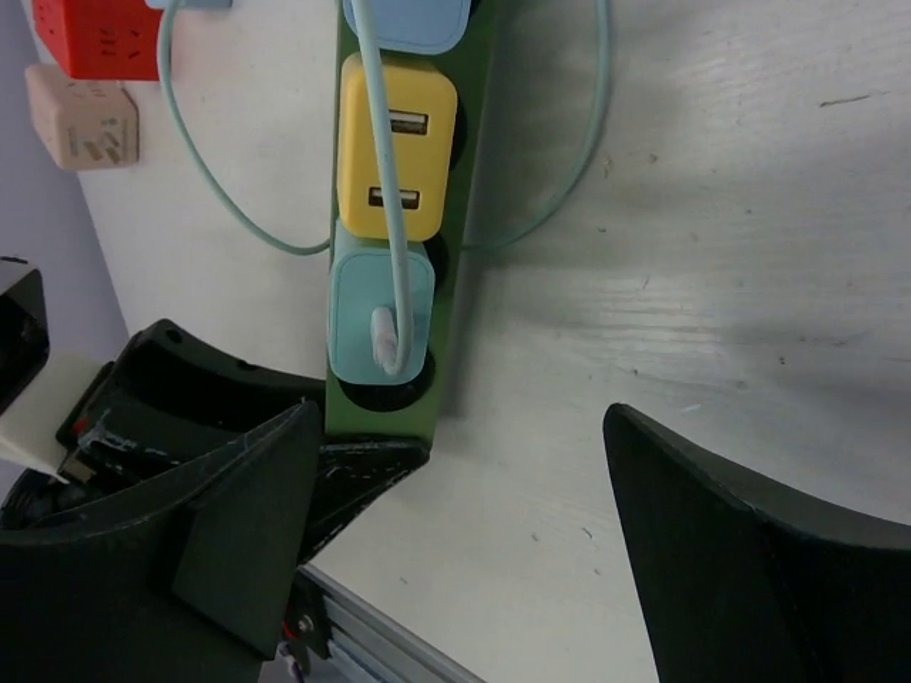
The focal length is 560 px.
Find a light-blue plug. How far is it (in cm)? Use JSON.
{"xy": [422, 27], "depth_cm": 12.1}
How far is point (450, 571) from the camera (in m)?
0.31
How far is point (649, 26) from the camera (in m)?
0.15
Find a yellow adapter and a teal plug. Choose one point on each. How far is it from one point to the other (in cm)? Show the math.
Yellow adapter: pixel (422, 96), depth ~ 12.8 cm
Teal plug: pixel (362, 292), depth ~ 16.1 cm
Difference in the image plane ~ 4.6 cm
Depth difference = 16.1 - 12.8 = 3.3 cm
Distance = sqrt(difference in the image plane**2 + depth difference**2) = sqrt(4.6**2 + 3.3**2) = 5.7 cm
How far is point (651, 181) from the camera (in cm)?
16.5
